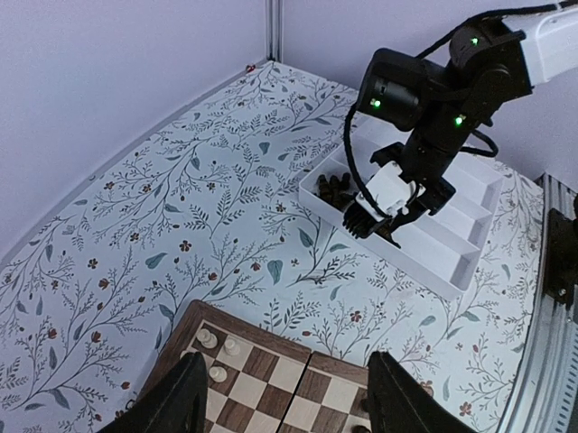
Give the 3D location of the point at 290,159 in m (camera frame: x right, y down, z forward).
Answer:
(0.006, -0.086, 0.497)

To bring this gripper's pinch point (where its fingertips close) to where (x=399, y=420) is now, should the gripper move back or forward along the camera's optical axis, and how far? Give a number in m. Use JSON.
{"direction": "back", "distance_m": 0.027}

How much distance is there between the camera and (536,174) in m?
0.54

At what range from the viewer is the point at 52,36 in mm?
303

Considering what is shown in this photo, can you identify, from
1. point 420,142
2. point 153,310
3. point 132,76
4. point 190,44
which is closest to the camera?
point 420,142

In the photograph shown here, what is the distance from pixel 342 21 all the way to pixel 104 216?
24.30 inches

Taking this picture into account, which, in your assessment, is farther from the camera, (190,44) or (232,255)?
(190,44)

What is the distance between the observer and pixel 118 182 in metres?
0.46

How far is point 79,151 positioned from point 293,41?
563 millimetres

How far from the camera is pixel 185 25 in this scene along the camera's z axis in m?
0.50

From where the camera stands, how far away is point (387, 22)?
53.1 centimetres

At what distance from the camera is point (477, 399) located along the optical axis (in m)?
0.28

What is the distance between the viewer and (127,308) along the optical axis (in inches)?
13.32

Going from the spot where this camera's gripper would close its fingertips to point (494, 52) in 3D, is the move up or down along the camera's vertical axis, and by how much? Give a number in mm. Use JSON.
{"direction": "up", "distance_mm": 176}

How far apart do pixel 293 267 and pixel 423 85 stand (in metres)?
0.26

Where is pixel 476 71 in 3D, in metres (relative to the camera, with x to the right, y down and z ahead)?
(0.154, -0.114, 0.199)

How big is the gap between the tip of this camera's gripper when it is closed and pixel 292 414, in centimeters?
21.9

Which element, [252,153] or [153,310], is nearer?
[153,310]

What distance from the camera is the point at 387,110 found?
0.27m

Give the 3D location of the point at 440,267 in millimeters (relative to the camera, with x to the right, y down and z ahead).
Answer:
(210, 76, 381)

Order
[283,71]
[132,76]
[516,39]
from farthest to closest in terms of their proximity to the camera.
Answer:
1. [283,71]
2. [132,76]
3. [516,39]

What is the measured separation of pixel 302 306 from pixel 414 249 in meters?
0.17

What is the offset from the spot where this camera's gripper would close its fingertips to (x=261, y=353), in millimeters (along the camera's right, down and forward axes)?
(-26, 94, 200)

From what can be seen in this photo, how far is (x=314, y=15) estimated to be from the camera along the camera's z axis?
2.023ft

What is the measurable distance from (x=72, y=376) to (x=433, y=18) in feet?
2.68

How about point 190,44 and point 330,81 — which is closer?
point 190,44

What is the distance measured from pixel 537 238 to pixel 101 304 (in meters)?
0.69
